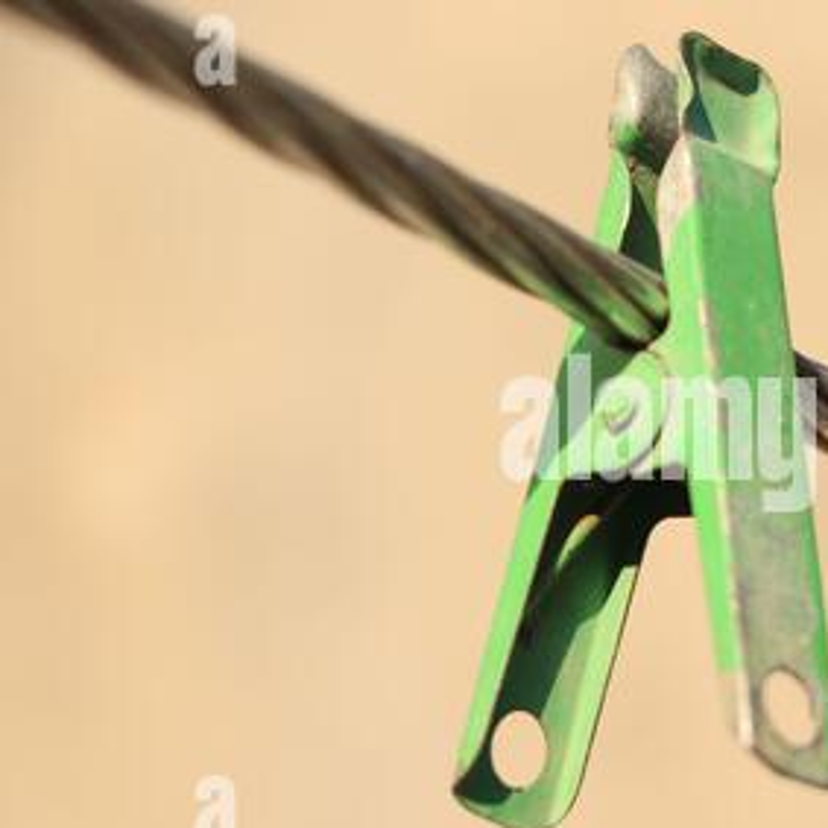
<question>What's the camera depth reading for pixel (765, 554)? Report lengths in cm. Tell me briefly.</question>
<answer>About 36.9 centimetres from the camera.</answer>
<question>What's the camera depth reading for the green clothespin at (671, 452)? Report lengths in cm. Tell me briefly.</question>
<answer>About 38.2 centimetres from the camera.</answer>
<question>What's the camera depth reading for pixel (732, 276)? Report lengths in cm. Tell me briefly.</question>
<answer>About 38.7 centimetres from the camera.</answer>
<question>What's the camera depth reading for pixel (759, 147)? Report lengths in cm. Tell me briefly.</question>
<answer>About 40.0 centimetres from the camera.</answer>
